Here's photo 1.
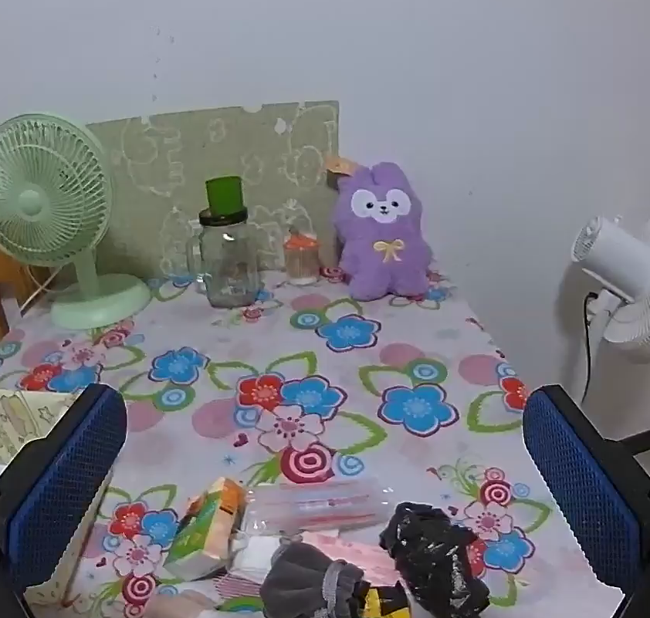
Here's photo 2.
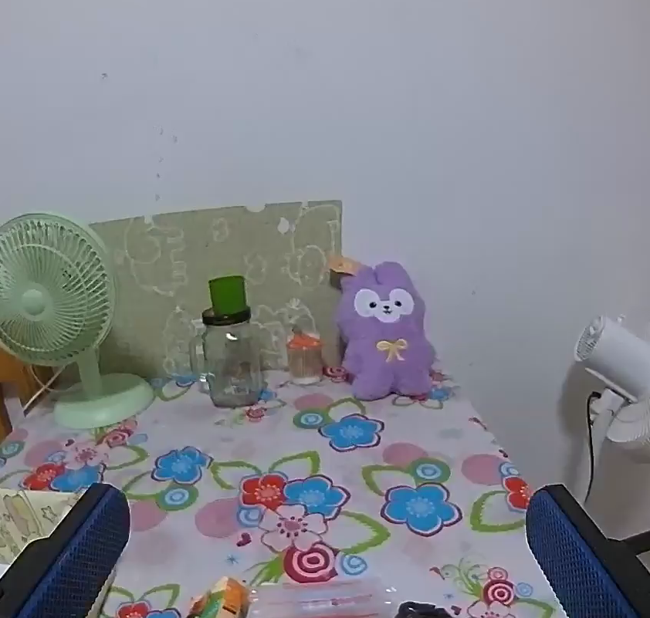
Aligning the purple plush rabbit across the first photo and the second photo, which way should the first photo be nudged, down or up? down
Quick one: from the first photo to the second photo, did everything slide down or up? down
